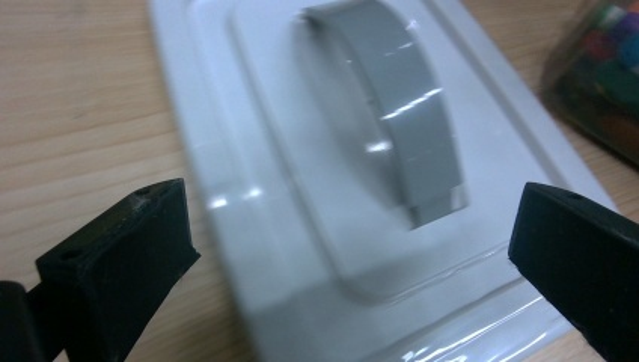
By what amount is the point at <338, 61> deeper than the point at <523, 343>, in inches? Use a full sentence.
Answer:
With the point at <523, 343> set to zero depth, the point at <338, 61> sits at 2.0 inches.
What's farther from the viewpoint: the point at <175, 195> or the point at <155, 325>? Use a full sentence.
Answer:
In terms of distance to the camera, between the point at <175, 195> and the point at <155, 325> the larger belongs to the point at <155, 325>.
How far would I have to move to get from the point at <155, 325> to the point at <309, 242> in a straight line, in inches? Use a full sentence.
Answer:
Taking depth into account, the point at <155, 325> and the point at <309, 242> are 2.6 inches apart.
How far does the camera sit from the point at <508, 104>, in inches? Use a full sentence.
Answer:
In camera coordinates, the point at <508, 104> has a depth of 7.1 inches.
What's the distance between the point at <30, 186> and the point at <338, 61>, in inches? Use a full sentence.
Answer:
The point at <30, 186> and the point at <338, 61> are 6.0 inches apart.
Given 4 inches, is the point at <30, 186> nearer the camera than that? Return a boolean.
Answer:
false
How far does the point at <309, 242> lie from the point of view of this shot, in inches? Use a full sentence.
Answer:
The picture puts the point at <309, 242> at a depth of 5.4 inches.
